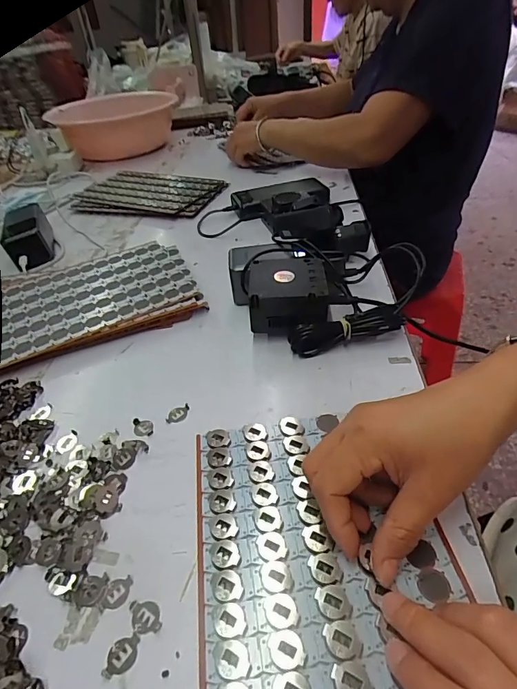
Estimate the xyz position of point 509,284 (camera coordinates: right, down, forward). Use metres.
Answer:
(1.061, -0.255, 1.712)

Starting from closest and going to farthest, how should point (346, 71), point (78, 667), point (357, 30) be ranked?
point (78, 667), point (357, 30), point (346, 71)

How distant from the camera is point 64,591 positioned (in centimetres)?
25.3

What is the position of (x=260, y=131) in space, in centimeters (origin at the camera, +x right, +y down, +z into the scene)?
(0.3, -40.2, 76.4)

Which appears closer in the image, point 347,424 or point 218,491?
point 347,424

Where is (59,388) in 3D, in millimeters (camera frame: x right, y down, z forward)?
(-195, 43, 396)

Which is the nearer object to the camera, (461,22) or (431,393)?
(431,393)

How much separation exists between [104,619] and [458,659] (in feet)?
0.631

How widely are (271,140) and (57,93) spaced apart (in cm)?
99.2

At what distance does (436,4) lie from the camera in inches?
23.27

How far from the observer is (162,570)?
259 millimetres

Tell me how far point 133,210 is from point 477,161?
65.1cm

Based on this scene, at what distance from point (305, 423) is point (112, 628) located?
18.7 centimetres

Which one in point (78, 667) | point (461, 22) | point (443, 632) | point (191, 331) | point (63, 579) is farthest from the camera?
point (461, 22)

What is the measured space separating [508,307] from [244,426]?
1594 mm

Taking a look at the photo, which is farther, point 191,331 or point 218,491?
point 191,331

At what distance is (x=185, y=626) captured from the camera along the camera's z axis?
0.764 ft

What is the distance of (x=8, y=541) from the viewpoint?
0.279 metres

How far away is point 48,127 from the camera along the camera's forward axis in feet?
3.052

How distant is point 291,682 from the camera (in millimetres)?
206

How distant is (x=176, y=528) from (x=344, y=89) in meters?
1.111

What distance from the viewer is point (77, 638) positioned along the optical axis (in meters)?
0.235

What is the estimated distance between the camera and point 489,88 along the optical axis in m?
0.681
